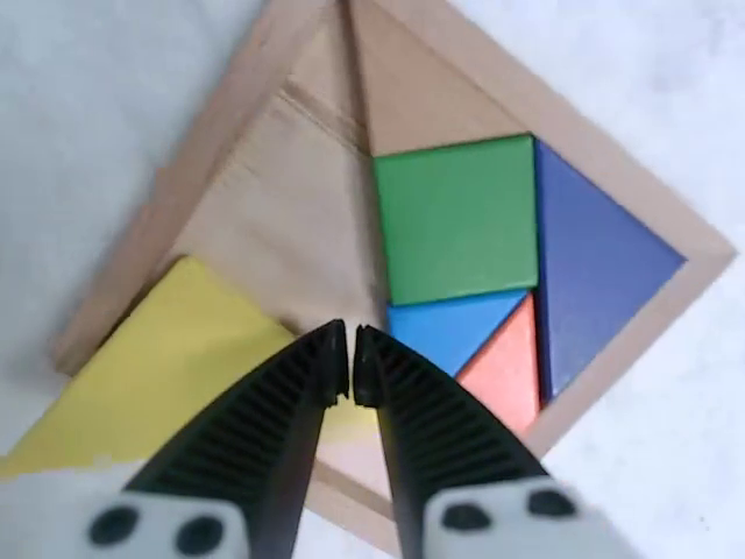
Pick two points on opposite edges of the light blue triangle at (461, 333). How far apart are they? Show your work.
Physical size ≈ 1.7 cm
Edges: (457, 300), (465, 363)
Size in the image = √((465 − 457)² + (363 − 300)²) = 64 px
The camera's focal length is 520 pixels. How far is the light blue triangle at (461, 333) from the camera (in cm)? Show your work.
Distance = focal length × physical size / size in the image = 520 × 1.7 / 64 = 13.8 cm
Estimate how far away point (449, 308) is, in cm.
12.9
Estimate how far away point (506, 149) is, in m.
0.12
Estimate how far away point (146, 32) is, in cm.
11.5
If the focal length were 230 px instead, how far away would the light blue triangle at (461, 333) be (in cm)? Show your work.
Distance = focal length × physical size / size in the image = 230 × 1.7 / 64 = 6.1 cm
